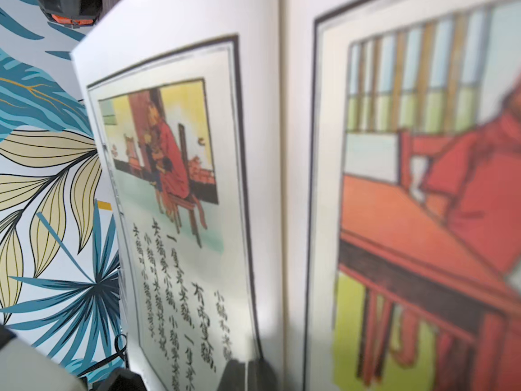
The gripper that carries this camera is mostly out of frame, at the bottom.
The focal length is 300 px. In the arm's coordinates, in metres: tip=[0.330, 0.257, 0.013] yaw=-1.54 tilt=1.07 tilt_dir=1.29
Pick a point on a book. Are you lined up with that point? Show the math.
Book: pixel (389, 128)
Going straight down, the gripper lands at: (258, 370)
Gap right in the picture ≈ 0.036 m
Gap up in the picture ≈ 0.070 m
Picture right, in the arm's axes = (cos(yaw), sin(yaw)) = (cos(-1.54), sin(-1.54)) = (0.031, -1.000)
Picture up, in the arm's axes = (-sin(yaw), cos(yaw)) = (1.000, 0.031)
Move = gap right × picture right + gap up × picture up = 0.036 × (0.031, -1.000) + 0.070 × (1.000, 0.031) = (0.071, -0.034) m
New position = tip + move = (0.330, 0.257) + (0.071, -0.034) = (0.401, 0.223) m
Length of the move = √(0.071² + (-0.034)²) = 0.079 m
Lined up (within 0.02 m)? 0.079 ≥ 0.02, so no
